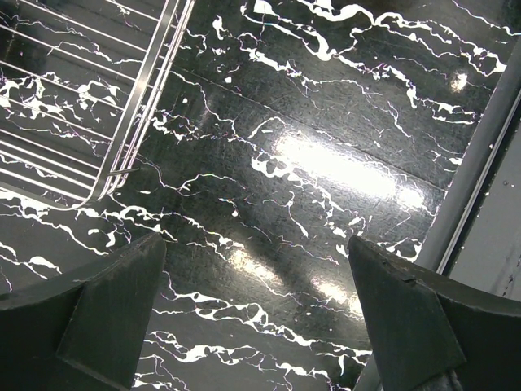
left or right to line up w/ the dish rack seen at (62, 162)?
left
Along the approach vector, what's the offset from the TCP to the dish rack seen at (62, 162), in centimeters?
16 centimeters
